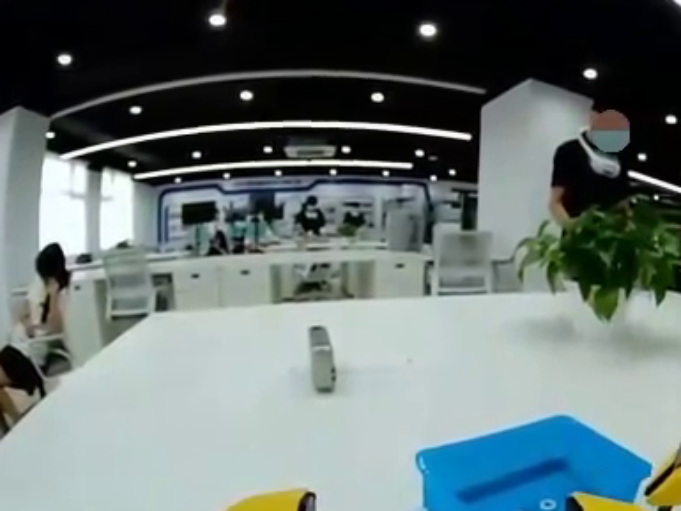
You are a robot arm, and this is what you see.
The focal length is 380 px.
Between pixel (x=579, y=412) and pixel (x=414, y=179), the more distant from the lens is pixel (x=414, y=179).
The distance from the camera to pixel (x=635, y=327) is 73 centimetres.
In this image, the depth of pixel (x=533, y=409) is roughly 41 centimetres.
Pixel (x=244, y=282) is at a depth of 268 centimetres.
